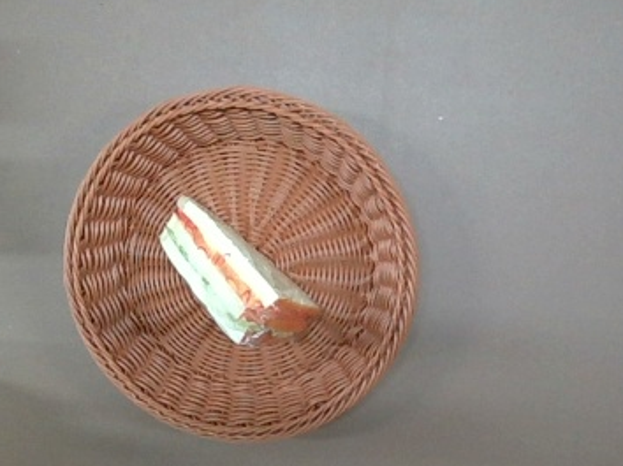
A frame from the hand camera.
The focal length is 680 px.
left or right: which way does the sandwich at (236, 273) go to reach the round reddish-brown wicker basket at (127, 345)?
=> left
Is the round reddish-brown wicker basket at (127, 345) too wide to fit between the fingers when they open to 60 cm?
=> no
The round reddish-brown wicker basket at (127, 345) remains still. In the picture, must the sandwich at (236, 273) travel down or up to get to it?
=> down
